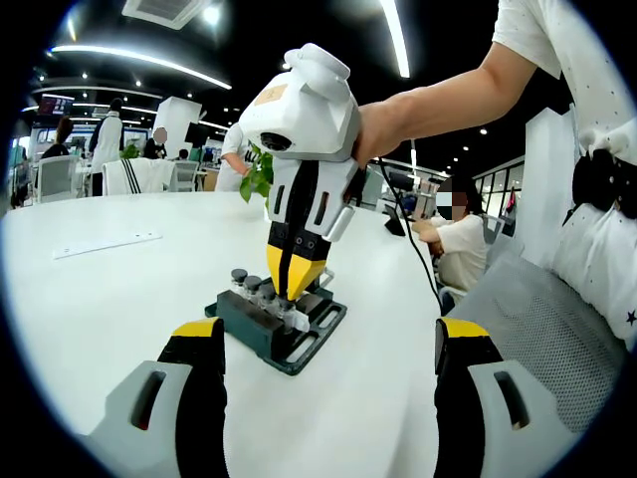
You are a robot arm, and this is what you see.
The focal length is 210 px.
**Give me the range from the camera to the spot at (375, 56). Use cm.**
224.4 centimetres

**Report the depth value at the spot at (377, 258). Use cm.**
59.4 centimetres

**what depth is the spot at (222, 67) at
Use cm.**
294.6 centimetres

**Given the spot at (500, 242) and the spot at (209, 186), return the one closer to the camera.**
the spot at (500, 242)

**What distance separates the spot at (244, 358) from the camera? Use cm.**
17.2 centimetres

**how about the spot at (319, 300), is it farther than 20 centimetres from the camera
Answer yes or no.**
yes

